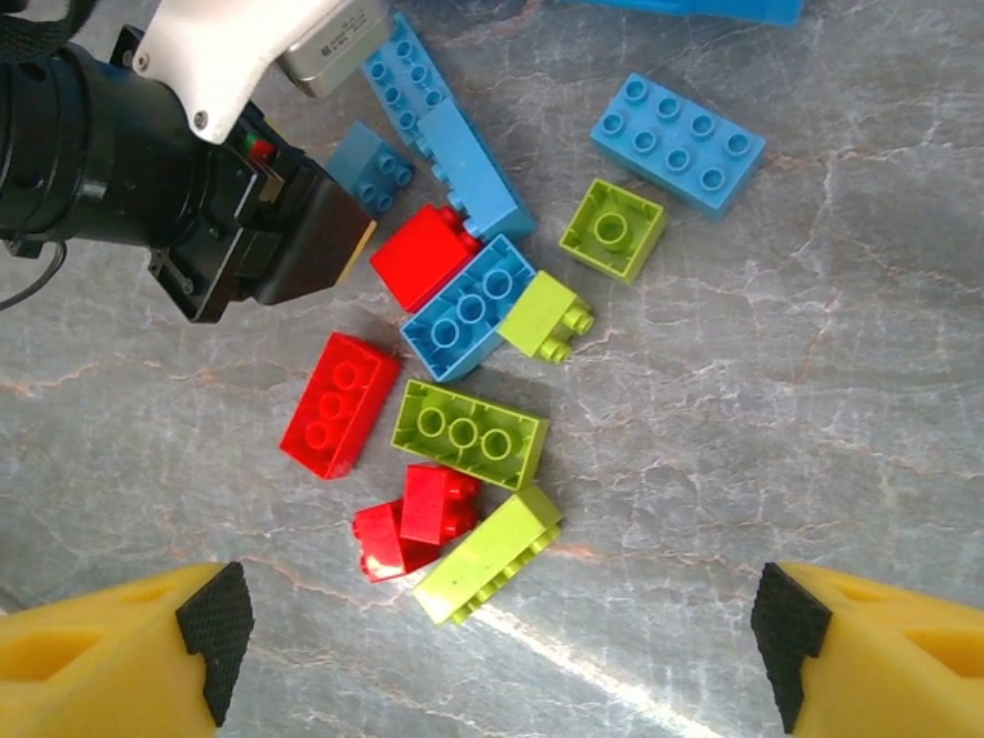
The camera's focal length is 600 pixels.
Moving the longer lime brick located at x=477, y=437 toward the light blue lego located at x=668, y=139: up or down, as seen in the picture? Format: JSON
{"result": "up"}
What 3D move in camera directions (left/right, up/down, forward/back) takes the longer lime brick located at x=477, y=437 to the position of the lime green brick located at x=520, y=529? In cm, please. Positive means right and up and forward. Format: JSON
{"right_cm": 1.8, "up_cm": -3.4, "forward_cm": -2.0}
Looking at the picture, are the fingertips to the right or to the left of the light blue lego located at x=668, y=139? Format: JSON
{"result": "left"}
